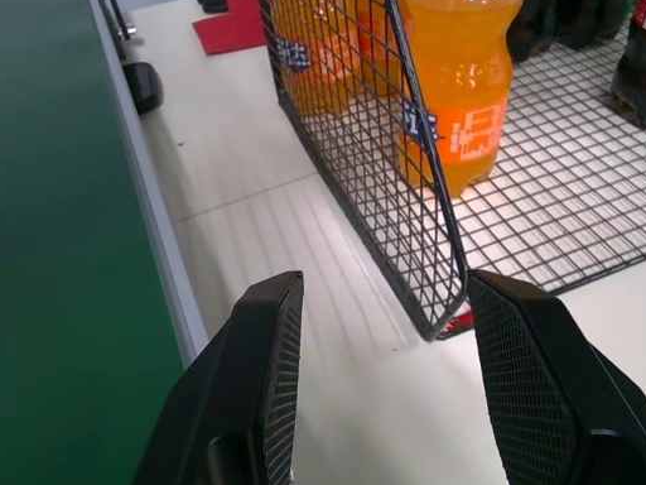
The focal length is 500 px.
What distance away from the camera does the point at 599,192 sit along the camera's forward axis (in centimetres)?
29.6

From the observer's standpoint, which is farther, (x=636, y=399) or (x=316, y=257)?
(x=316, y=257)

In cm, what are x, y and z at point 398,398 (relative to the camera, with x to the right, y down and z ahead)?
(3.3, 6.9, 21.9)

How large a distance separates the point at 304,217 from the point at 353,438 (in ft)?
0.471

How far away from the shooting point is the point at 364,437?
20.8 centimetres

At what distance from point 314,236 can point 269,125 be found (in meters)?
0.129

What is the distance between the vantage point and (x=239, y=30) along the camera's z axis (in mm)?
498

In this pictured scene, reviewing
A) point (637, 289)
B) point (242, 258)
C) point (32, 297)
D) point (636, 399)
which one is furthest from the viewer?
point (242, 258)

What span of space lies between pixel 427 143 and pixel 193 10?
0.484m

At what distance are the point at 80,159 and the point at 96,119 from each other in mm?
40

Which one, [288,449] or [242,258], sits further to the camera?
[242,258]

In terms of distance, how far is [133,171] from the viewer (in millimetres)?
238

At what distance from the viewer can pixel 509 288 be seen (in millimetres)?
84

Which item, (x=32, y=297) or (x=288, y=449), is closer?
(x=288, y=449)

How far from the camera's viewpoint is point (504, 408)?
8.2 cm

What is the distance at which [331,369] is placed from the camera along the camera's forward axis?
234mm

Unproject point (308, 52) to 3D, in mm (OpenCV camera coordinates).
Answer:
(-10, -130, 338)

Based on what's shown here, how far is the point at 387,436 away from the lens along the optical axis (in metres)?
0.207

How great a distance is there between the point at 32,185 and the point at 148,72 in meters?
0.233

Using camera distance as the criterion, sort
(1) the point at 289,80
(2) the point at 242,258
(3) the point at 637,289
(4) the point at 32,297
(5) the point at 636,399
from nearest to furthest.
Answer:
(5) the point at 636,399, (4) the point at 32,297, (3) the point at 637,289, (2) the point at 242,258, (1) the point at 289,80

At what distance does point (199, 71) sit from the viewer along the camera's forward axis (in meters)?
0.458

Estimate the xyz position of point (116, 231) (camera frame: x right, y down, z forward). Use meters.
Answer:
(-0.084, -0.004, 0.205)

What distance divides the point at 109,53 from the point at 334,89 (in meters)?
0.157
